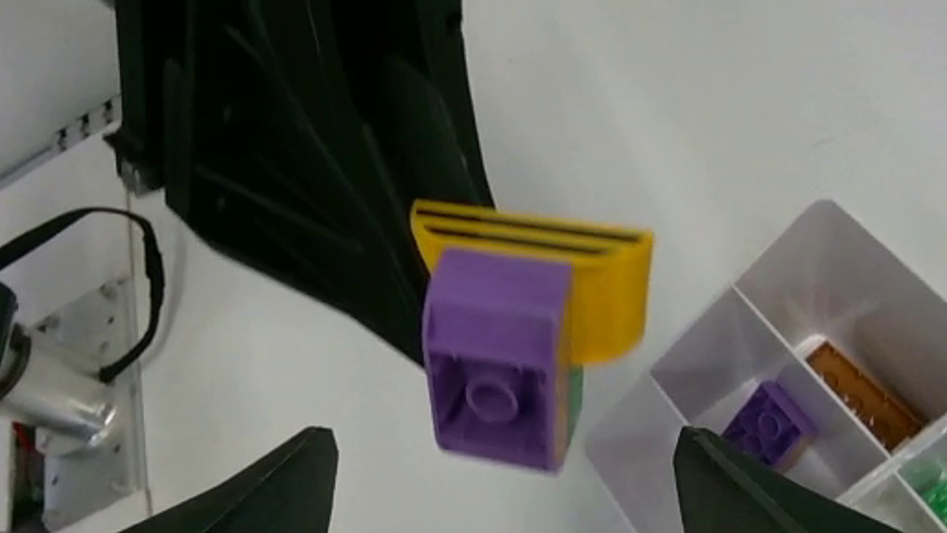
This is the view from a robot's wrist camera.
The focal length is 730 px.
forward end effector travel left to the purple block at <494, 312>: 1.1 inches
